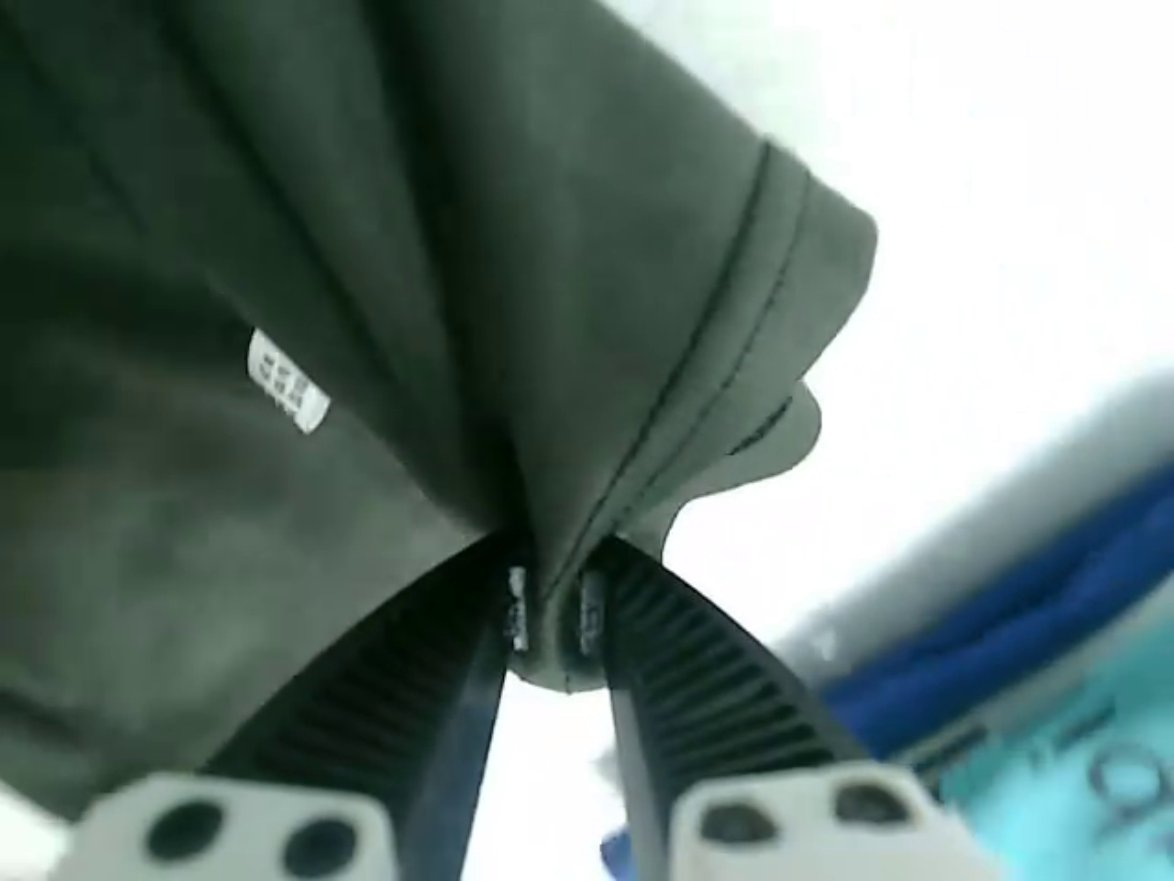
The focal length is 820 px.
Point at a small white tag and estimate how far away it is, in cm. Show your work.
Position in the image: (287, 380)
Opposite edges: (248, 347), (322, 421)
Apparent size = sqrt((322 - 248)^2 + (421 - 347)^2) = 105 px
Real size ≈ 1.9 cm
Depth = focal length * real size / apparent size = 820 * 1.9 / 105 = 14.8 cm
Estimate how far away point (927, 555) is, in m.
0.173
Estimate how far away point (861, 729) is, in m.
0.171
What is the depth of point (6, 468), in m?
0.165
